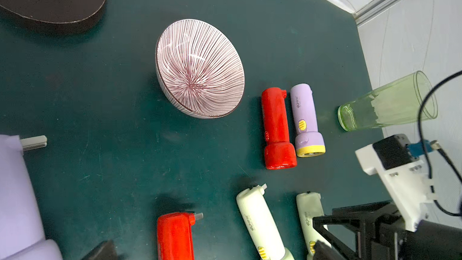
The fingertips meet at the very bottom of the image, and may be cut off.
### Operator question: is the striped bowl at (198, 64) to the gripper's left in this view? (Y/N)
Y

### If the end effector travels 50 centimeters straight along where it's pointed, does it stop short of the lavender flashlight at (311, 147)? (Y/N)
N

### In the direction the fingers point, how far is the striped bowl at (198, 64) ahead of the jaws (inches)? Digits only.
8.7

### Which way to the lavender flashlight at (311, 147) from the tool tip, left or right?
right

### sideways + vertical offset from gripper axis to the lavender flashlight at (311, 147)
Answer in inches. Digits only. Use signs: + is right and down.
(6.2, 2.8)

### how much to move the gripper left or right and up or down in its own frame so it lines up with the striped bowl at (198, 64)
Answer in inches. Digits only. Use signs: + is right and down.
(-0.8, -2.0)

